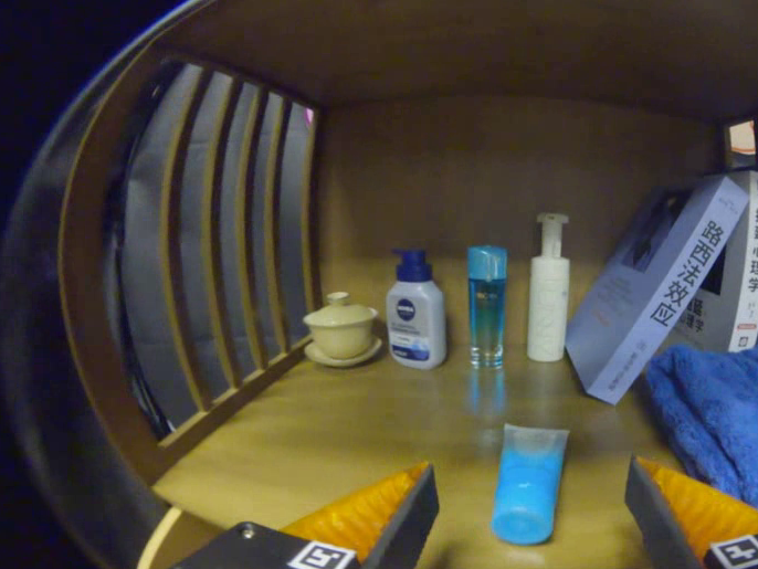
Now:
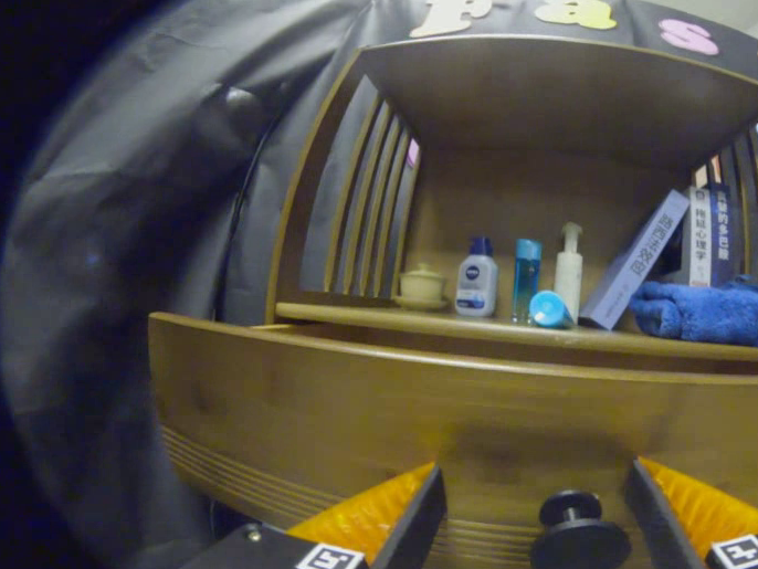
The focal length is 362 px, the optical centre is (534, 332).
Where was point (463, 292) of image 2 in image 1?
[398, 336]
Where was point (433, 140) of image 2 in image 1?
[329, 97]
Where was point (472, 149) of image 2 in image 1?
[392, 100]
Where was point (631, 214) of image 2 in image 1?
[637, 182]
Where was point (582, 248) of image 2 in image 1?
[568, 246]
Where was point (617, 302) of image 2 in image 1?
[627, 367]
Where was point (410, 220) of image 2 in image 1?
[313, 219]
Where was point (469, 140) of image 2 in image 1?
[383, 90]
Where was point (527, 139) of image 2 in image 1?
[473, 79]
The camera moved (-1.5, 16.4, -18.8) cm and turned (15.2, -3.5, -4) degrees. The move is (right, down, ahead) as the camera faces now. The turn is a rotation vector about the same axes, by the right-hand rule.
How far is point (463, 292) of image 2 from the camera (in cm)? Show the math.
In image 1: (398, 336)
Lens distortion: too large to triangulate
Depth by eye ≈ 54.5 cm
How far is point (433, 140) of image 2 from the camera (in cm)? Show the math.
In image 1: (329, 97)
Lens distortion: too large to triangulate
Depth by eye ≈ 57.2 cm
